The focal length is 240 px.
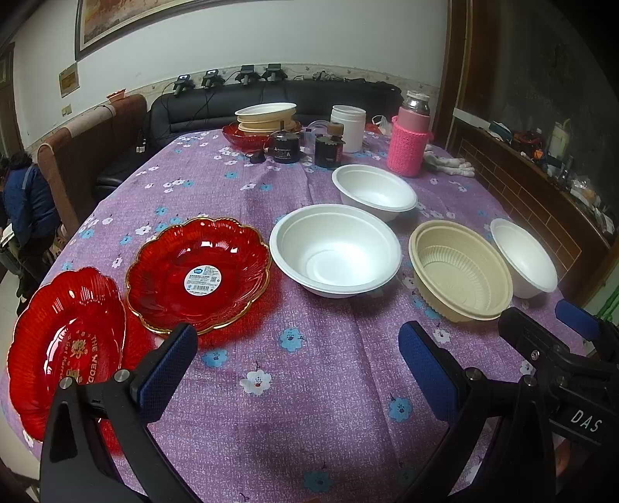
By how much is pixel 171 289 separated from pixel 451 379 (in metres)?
0.260

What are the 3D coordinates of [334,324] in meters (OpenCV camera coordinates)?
(0.035, 0.066, 0.217)

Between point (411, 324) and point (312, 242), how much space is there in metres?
0.185

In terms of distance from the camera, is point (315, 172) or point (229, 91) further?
point (229, 91)

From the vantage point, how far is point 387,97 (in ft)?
4.191

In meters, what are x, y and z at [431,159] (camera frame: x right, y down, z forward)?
(0.332, -0.235, 0.495)

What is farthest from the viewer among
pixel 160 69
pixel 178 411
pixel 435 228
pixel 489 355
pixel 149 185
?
pixel 160 69

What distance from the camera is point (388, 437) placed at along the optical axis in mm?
137

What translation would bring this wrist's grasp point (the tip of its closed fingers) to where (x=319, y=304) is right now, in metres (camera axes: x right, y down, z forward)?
(0.022, 0.015, 0.102)

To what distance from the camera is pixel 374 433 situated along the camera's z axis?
0.463 feet

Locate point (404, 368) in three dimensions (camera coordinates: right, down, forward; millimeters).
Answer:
(97, 103, 182)

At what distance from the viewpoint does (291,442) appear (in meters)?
0.139

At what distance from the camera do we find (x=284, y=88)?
126.0 cm

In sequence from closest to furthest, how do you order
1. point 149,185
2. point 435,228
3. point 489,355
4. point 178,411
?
1. point 178,411
2. point 489,355
3. point 435,228
4. point 149,185

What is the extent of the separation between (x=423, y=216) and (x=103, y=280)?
0.445 metres

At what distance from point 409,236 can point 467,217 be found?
0.170m

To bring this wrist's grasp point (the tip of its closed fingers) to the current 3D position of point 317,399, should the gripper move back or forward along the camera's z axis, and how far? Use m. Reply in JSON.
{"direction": "forward", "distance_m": 0.035}

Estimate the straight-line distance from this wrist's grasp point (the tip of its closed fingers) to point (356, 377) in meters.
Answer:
0.098

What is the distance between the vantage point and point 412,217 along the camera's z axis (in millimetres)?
346

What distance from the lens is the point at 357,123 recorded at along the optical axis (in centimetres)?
47.9

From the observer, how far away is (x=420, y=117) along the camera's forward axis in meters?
0.362

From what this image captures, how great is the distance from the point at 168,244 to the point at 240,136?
0.329 meters

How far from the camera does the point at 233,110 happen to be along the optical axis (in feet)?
4.141

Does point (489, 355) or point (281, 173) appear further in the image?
point (281, 173)

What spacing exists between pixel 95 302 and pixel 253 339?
177 millimetres

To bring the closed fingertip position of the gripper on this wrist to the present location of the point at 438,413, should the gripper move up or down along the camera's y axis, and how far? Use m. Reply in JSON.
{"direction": "down", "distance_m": 0.024}

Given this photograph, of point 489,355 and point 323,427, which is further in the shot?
point 489,355
